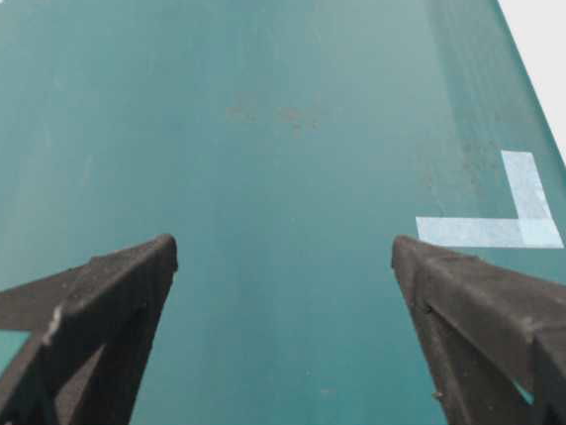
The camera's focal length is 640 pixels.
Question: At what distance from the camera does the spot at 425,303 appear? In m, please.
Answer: approximately 0.134 metres

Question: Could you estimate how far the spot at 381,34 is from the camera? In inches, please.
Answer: approximately 16.5 inches

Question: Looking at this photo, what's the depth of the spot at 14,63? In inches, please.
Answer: approximately 14.4 inches

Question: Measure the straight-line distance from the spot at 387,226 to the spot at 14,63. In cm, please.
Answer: approximately 23.0 centimetres

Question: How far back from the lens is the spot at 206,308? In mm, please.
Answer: approximately 281 millimetres

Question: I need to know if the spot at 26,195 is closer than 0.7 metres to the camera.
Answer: yes

